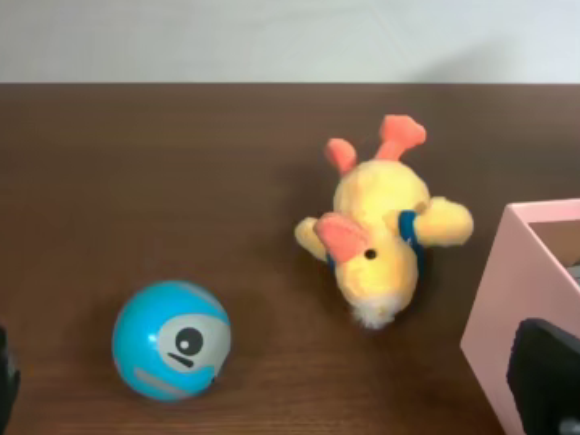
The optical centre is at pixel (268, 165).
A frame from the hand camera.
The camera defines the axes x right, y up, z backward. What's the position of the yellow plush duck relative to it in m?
0.075, -0.035, -0.327
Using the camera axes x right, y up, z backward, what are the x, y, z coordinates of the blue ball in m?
-0.044, -0.078, -0.240
